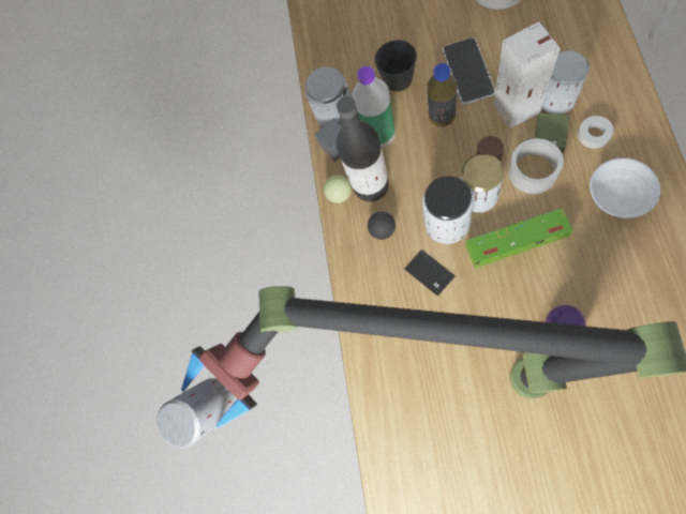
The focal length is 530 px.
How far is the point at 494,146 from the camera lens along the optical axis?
1.044m

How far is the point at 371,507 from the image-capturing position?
3.067ft

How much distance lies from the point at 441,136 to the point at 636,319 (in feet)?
1.668

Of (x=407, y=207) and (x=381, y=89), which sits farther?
(x=407, y=207)

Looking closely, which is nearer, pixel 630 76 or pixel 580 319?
pixel 580 319

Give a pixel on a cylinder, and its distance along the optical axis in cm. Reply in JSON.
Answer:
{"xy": [491, 147], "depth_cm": 104.4}

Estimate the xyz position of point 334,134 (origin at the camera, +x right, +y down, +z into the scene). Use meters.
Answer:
(-0.017, -0.253, 1.100)

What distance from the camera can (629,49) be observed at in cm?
109.4

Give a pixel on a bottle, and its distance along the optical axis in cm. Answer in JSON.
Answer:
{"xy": [442, 96], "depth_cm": 101.7}

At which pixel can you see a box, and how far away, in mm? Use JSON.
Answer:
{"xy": [553, 129], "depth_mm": 1052}

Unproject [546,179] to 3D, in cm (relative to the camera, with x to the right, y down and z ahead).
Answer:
(37.9, -14.5, 99.8)

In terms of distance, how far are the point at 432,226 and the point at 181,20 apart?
1669 millimetres

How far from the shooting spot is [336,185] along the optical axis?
3.486ft

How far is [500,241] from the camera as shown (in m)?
0.989

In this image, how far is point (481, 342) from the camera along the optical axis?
679 millimetres

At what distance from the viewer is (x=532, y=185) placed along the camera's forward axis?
101.1 centimetres

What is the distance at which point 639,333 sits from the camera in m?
0.633

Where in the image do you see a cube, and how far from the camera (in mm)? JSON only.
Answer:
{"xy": [329, 138], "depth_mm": 1099}

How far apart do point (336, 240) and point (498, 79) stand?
44.2 centimetres

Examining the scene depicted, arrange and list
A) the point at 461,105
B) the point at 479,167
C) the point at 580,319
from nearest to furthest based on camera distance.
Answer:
the point at 580,319
the point at 479,167
the point at 461,105

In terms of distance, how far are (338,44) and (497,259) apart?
0.619 metres
